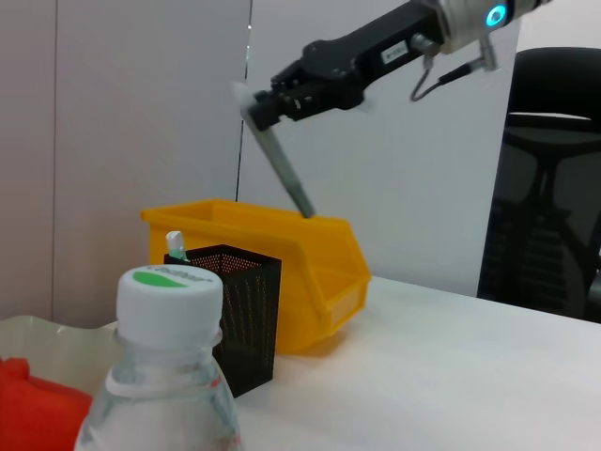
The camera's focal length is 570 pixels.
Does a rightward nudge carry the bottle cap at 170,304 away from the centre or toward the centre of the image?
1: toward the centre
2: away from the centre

1

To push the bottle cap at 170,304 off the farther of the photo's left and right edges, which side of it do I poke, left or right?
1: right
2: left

2

